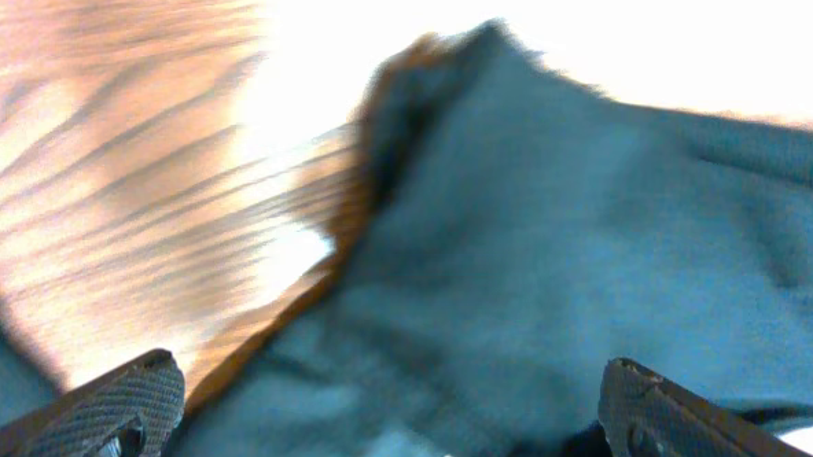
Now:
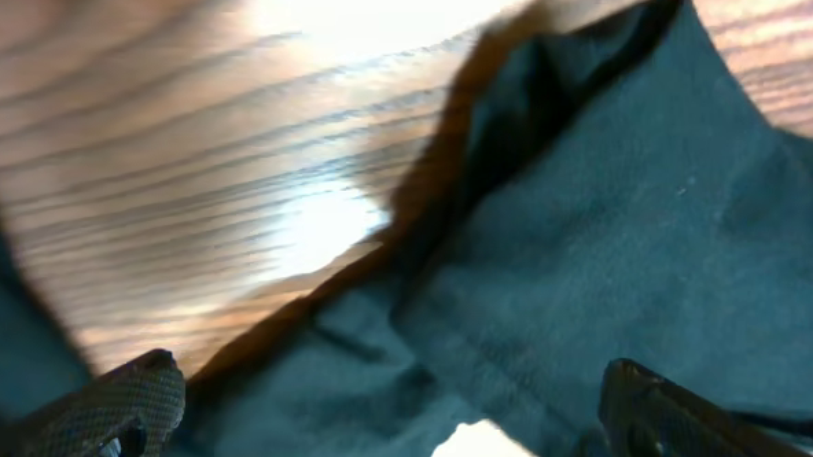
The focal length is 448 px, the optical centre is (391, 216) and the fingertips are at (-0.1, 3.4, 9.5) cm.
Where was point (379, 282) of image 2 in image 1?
[324, 308]
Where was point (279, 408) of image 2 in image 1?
[246, 435]
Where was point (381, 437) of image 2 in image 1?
out of view
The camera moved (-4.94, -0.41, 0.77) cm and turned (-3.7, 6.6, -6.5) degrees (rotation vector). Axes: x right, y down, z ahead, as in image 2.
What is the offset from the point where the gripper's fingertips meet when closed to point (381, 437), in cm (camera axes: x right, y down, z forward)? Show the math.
In image 1: out of view, so can't triangulate
Depth by eye ≈ 21.7 cm
Right of the camera = (x − centre x) × depth ÷ focal length = (381 − 391) × 21.7 ÷ 448 = -0.5 cm
Down from the camera = (y − centre y) × depth ÷ focal length = (437 − 216) × 21.7 ÷ 448 = 10.7 cm
From the fingertips = (right, down, depth) − fingertips = (-0.5, 10.7, 21.7) − (-0.1, 3.4, 9.5) = (-0.4, 7.3, 12.2) cm
Is that point where the fingertips would close? no
